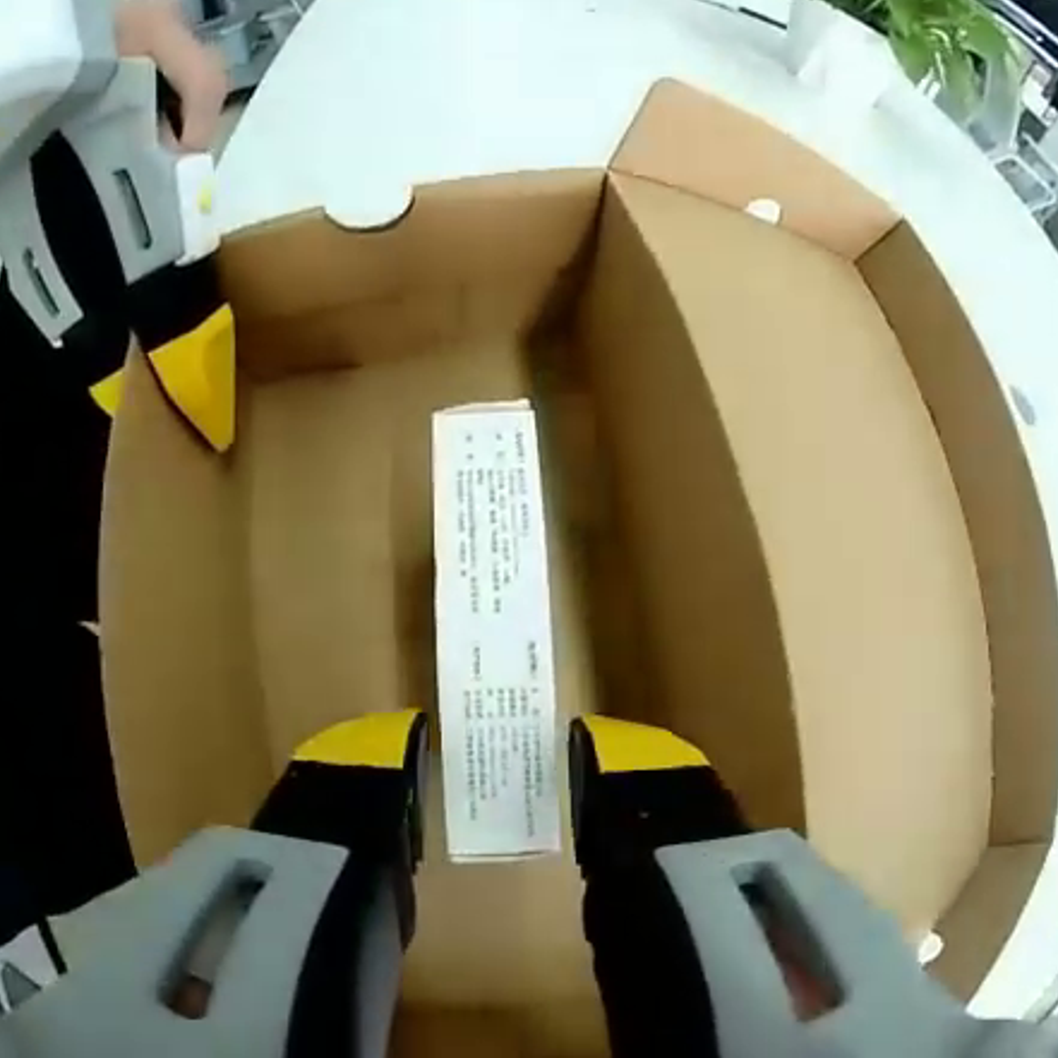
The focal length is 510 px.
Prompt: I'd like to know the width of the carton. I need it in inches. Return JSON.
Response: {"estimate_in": 1.1}

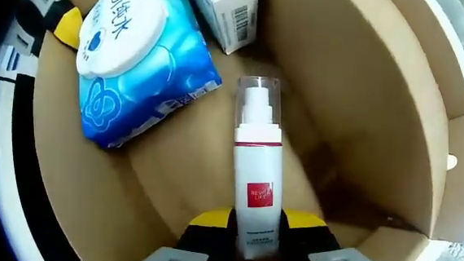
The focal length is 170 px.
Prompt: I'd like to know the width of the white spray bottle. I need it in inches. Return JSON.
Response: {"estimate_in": 1.1}

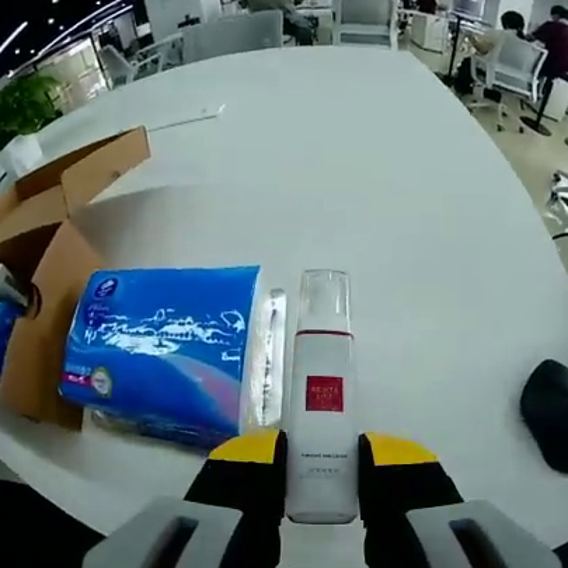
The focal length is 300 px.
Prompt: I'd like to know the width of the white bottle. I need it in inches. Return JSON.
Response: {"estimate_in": 1.0}

